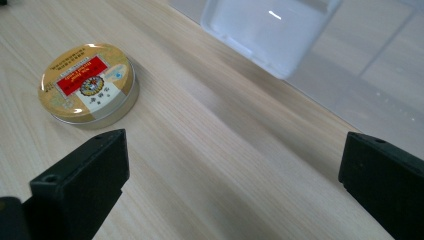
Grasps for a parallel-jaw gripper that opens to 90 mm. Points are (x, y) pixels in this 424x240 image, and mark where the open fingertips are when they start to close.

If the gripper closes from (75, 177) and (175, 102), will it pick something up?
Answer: No

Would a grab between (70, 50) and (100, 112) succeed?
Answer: No

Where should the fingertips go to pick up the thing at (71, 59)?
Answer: [[49, 126], [138, 58]]

